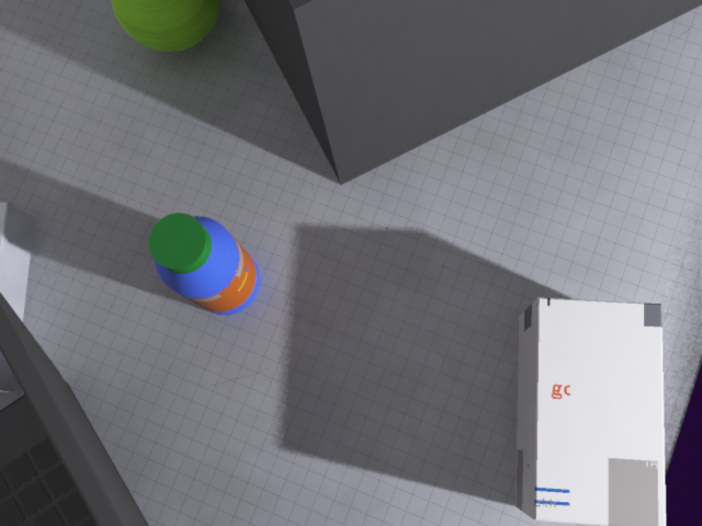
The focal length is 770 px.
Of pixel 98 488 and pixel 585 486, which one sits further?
pixel 585 486

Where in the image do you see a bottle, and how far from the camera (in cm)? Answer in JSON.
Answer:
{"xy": [204, 263], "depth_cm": 40.6}

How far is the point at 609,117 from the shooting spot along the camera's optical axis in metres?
0.509

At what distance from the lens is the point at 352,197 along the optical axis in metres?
0.510

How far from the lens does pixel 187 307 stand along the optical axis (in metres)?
0.502

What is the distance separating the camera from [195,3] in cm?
49.2

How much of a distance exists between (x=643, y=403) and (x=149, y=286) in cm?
31.0

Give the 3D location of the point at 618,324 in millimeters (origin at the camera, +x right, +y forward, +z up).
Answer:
(142, 409, -33)

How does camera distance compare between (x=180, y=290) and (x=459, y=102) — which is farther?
(x=459, y=102)

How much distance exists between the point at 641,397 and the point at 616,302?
0.051m

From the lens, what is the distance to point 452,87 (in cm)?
44.7

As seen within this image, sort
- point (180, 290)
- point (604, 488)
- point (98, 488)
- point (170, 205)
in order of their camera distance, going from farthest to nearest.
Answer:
point (170, 205), point (180, 290), point (604, 488), point (98, 488)

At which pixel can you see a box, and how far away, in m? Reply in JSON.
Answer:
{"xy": [590, 413], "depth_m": 0.400}

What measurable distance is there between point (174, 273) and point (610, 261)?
0.890 ft

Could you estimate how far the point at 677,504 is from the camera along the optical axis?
1091 mm

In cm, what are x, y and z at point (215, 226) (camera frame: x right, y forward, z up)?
(-7.5, 42.4, 2.0)

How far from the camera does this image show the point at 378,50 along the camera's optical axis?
1.190 feet

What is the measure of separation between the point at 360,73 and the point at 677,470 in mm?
945

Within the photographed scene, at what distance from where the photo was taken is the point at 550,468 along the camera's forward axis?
0.396 m
